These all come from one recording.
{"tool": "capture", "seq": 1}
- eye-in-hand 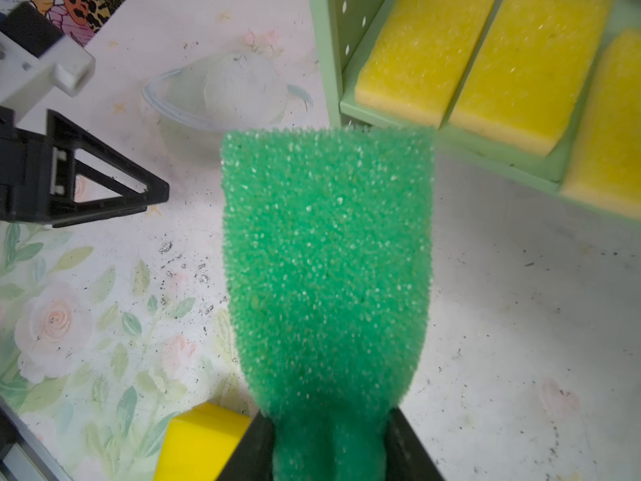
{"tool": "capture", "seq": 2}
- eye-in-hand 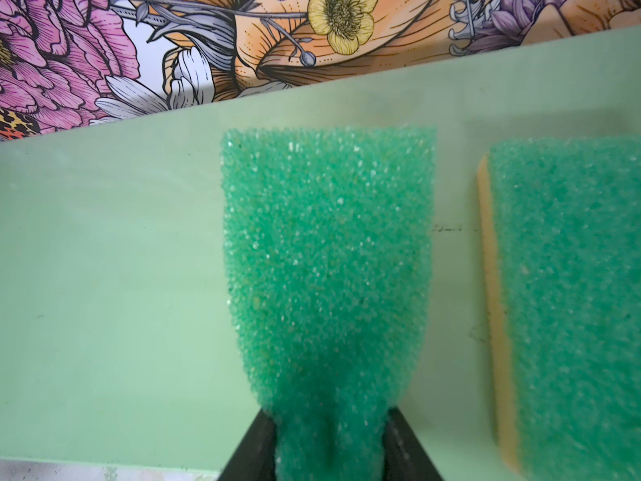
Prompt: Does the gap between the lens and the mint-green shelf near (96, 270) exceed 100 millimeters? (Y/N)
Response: Y

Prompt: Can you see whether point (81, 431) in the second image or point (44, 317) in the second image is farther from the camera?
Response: point (44, 317) in the second image

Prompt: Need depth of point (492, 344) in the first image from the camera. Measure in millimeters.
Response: 266 millimeters

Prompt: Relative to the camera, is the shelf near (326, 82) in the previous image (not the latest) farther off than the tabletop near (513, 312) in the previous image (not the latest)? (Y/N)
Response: N

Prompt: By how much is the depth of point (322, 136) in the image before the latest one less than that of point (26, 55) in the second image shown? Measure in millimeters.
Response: 225 millimeters

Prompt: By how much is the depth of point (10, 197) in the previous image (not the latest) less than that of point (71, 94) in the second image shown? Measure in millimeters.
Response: 169 millimeters

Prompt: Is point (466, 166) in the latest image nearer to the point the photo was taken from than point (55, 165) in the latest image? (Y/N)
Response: Y

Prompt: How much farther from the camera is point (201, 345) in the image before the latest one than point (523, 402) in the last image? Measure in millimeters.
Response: 226 millimeters

